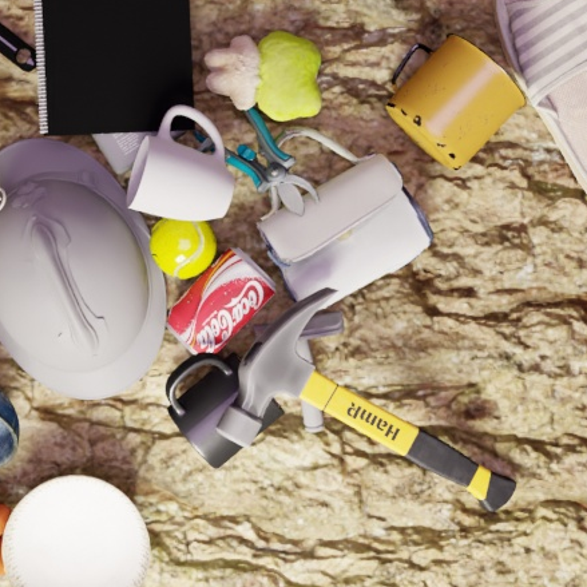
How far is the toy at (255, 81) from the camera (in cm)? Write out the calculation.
Edges: (203, 61), (321, 61)
True size across the view ≈ 11.6 cm
Apparent size = 321 - 203 = 118 px
Focal length ≈ 1230 px
Distance = focal length * true size / apparent size = 1230 * 11.6 / 118 = 120.9 cm
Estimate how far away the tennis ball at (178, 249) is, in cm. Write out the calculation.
Edges: (149, 249), (217, 249)
True size across the view ≈ 6.6 cm
Apparent size = 217 - 149 = 68 px
Distance = focal length * true size / apparent size = 1230 * 6.6 / 68 = 119.4 cm
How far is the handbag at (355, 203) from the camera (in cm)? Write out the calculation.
Edges: (289, 130), (372, 283)
True size across the view ≈ 17.1 cm
Apparent size = sqrt((372 - 289)^2 + (283 - 130)^2) = 174 px
Distance = focal length * true size / apparent size = 1230 * 17.1 / 174 = 120.9 cm
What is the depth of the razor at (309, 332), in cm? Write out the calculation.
Edges: (313, 313), (313, 433)
True size across the view ≈ 11.9 cm
Apparent size = 433 - 313 = 120 px
Distance = focal length * true size / apparent size = 1230 * 11.9 / 120 = 122.0 cm
